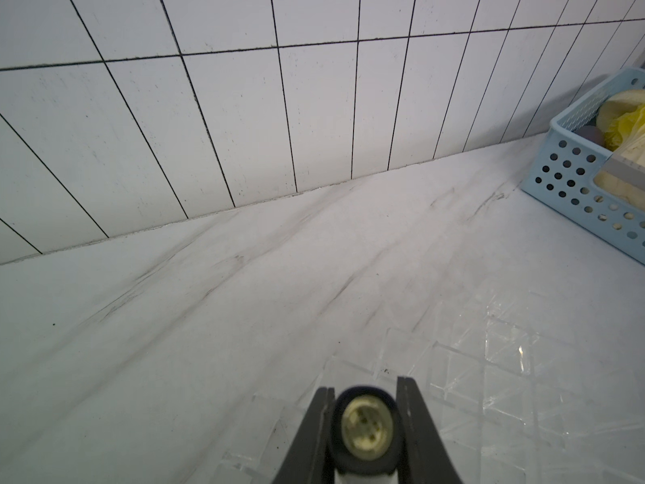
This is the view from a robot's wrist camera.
Checking the spot at pixel 303,147 against the spot at pixel 169,42, the one with less depth is the spot at pixel 169,42.
The spot at pixel 566,21 is farther from the camera than the spot at pixel 399,315 by 8.4 cm.
The spot at pixel 487,403 and the spot at pixel 93,169 differ in depth, and the closer of them is the spot at pixel 487,403.
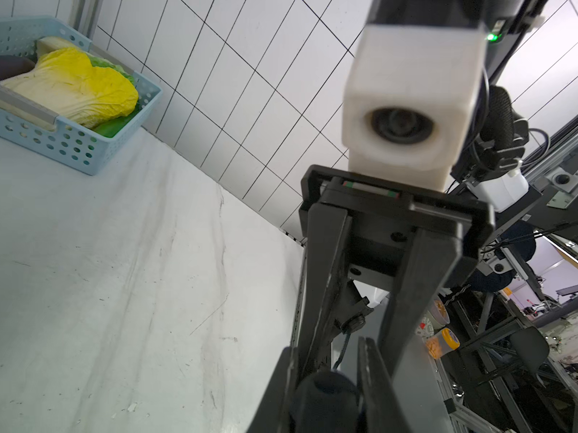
Checking the spot at pixel 400,280 against the spot at pixel 33,300, the one with less depth is the spot at pixel 400,280.
The spot at pixel 47,213 and the spot at pixel 104,34 differ in depth, and the closer of them is the spot at pixel 47,213.
